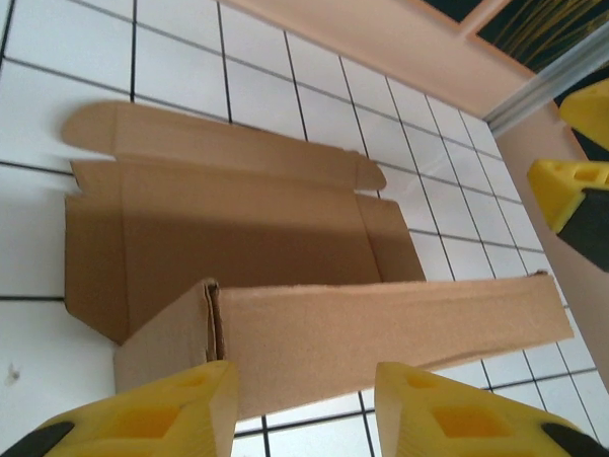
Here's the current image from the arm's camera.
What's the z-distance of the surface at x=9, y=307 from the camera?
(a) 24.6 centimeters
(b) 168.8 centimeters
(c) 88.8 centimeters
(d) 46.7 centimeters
(a) 24.6 centimeters

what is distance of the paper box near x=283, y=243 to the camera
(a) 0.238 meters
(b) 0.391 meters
(b) 0.391 meters

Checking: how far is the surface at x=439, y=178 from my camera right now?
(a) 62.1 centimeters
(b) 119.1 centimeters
(a) 62.1 centimeters

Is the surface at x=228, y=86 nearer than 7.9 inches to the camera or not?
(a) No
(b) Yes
(a) No

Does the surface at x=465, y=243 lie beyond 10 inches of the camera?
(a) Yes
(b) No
(a) Yes

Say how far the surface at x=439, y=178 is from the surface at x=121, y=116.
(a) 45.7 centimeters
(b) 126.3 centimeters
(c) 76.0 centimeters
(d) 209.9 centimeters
(a) 45.7 centimeters

